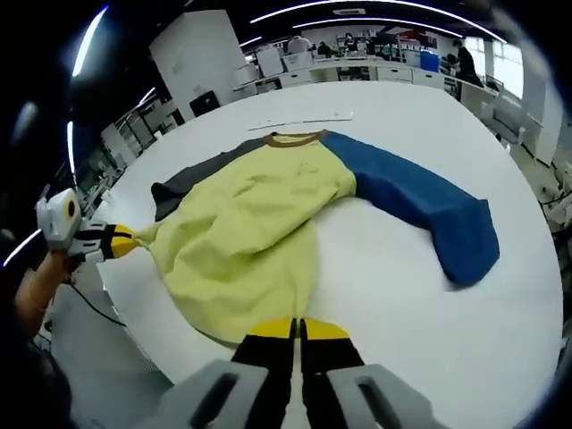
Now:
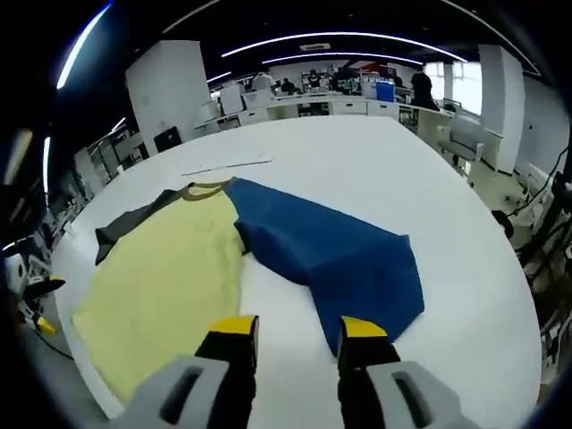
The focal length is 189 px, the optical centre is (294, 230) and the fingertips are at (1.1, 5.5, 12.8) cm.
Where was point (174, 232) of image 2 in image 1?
[270, 176]
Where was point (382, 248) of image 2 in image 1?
[473, 207]
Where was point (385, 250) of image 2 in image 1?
[474, 209]
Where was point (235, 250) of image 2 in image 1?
[344, 193]
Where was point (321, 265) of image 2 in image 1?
[436, 213]
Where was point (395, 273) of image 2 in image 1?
[480, 227]
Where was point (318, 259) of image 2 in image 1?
[433, 208]
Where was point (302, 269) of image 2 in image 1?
[421, 214]
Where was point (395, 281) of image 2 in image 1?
[482, 233]
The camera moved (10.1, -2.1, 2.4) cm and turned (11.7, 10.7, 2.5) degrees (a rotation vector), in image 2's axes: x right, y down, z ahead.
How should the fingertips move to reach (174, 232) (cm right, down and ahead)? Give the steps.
In image 1: (270, 176)
Lens distortion: too large to triangulate
Estimated depth: about 26.4 cm
Right of the camera: about -19.6 cm
Down from the camera: about 0.4 cm
From the fingertips = (right, down, depth) - fingertips = (-19.6, 0.4, 26.4) - (1.1, 5.5, 12.8) = (-20.7, -5.1, 13.6) cm
Is that point where the fingertips would close? no
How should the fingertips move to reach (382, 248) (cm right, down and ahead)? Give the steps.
In image 1: (473, 207)
Lens distortion: too large to triangulate
Estimated depth: about 16.5 cm
Right of the camera: about 8.3 cm
Down from the camera: about 1.7 cm
From the fingertips = (right, down, depth) - fingertips = (8.3, 1.7, 16.5) - (1.1, 5.5, 12.8) = (7.2, -3.8, 3.7) cm
Is that point where the fingertips would close? no
